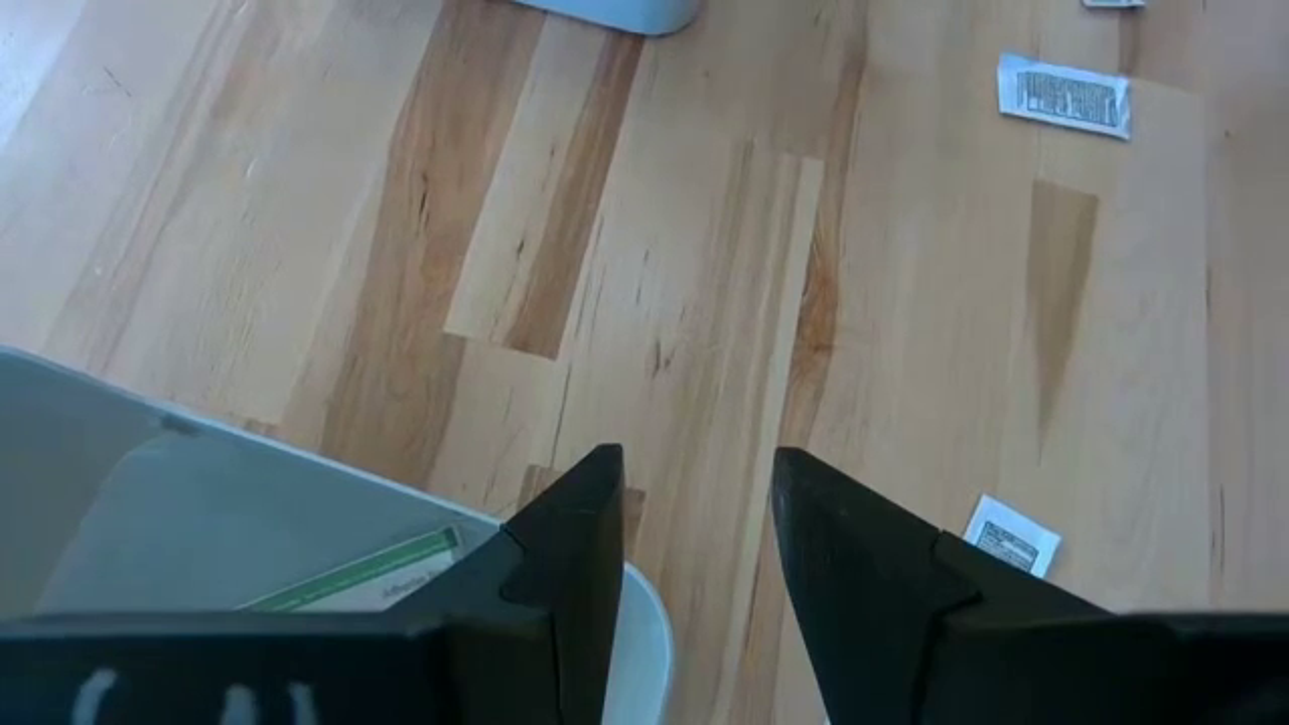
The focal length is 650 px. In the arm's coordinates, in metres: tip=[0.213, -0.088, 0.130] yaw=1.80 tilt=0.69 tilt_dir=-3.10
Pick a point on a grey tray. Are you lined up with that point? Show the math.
Grey tray: at (121, 526)
Spot straight below the gripper: (622, 540)
Offset right in the image: about -0.167 m
Offset up in the image: about 0.002 m
Image right, in the arm's axes = (cos(yaw), sin(yaw)) = (cos(1.80), sin(1.80)) = (-0.227, 0.974)
Image up, in the arm's axes = (-sin(yaw), cos(yaw)) = (-0.974, -0.227)
Move = offset right * image right + offset up * image up = -0.167 * (-0.227, 0.974) + 0.002 * (-0.974, -0.227) = (0.036, -0.163) m
Target = tip + move = (0.213, -0.088) + (0.036, -0.163) = (0.249, -0.251) m
Length of the move = sqrt(0.036^2 + (-0.163)^2) = 0.167 m
Lined up (within 0.02 m)? 0.167 >= 0.02, so no
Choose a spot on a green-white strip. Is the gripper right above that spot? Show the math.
Green-white strip: at (363, 574)
Spot straight below the gripper: (622, 540)
Offset right in the image: about -0.087 m
Offset up in the image: about -0.013 m
Image right, in the arm's axes = (cos(yaw), sin(yaw)) = (cos(1.80), sin(1.80)) = (-0.227, 0.974)
Image up, in the arm's axes = (-sin(yaw), cos(yaw)) = (-0.974, -0.227)
Move = offset right * image right + offset up * image up = -0.087 * (-0.227, 0.974) + (-0.013) * (-0.974, -0.227) = (0.032, -0.082) m
Target = tip + move = (0.213, -0.088) + (0.032, -0.082) = (0.245, -0.170) m
Length of the move = sqrt(0.032^2 + (-0.082)^2) = 0.088 m
Lined up (within 0.02 m)? 0.088 >= 0.02, so no
